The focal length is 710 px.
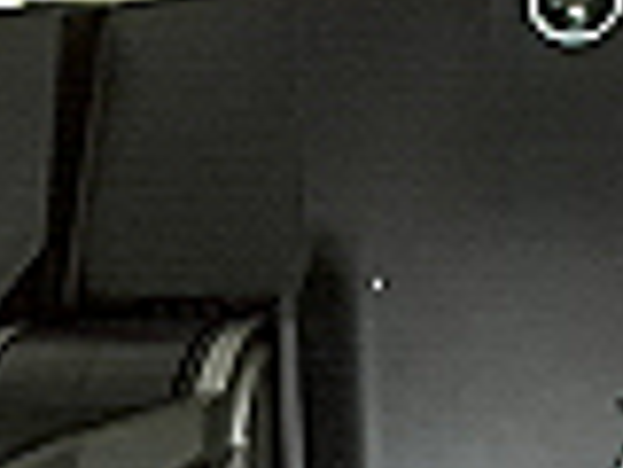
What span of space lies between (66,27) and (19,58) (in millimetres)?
42

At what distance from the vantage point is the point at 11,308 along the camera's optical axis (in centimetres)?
49.3

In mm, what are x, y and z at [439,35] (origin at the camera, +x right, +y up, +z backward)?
(79, 122, -420)

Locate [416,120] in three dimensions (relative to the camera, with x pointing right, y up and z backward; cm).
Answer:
(6.4, 6.9, -42.1)

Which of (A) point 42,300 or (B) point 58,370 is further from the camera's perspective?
(A) point 42,300

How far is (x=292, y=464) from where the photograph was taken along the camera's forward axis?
38.7 cm

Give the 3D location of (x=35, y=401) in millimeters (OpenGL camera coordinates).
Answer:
(-137, -83, -370)

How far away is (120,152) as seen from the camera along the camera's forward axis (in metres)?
0.533

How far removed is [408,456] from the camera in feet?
1.322

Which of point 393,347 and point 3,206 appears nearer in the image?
point 393,347

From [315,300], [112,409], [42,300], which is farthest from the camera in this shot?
[42,300]

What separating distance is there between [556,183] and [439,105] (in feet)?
0.272

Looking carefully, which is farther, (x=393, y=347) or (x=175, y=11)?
(x=175, y=11)

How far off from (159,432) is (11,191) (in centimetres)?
27.3

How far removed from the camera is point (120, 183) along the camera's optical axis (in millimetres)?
527

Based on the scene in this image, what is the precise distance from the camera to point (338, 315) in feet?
1.376

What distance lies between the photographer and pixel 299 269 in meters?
0.419

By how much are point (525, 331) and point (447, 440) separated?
75mm

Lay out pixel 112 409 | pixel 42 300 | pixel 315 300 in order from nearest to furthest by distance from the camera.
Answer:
pixel 112 409 < pixel 315 300 < pixel 42 300

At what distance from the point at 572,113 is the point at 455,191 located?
0.081 meters

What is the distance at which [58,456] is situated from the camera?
0.866 ft

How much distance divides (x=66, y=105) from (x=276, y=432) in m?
0.292

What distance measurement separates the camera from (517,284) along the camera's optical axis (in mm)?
397
